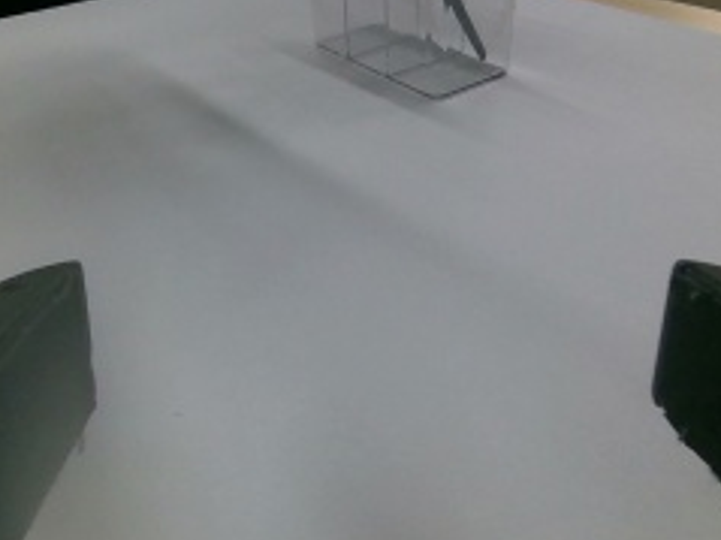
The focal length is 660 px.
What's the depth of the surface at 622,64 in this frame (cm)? 38.3 cm.
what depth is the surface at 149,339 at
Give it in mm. 226 mm.
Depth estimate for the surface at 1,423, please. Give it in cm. 6.8 cm.
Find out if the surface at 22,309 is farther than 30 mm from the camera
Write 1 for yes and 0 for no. 1
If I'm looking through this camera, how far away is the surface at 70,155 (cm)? 33.6 cm.
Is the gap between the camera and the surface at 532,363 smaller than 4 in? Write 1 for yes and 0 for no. 0
